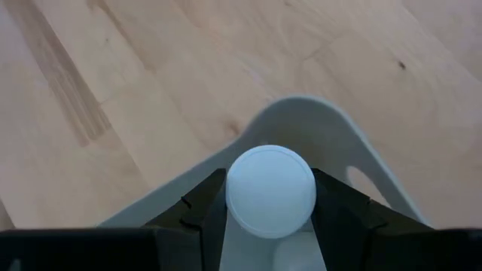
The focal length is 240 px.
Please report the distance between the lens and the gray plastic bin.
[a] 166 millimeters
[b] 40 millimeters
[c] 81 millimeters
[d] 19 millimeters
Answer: a
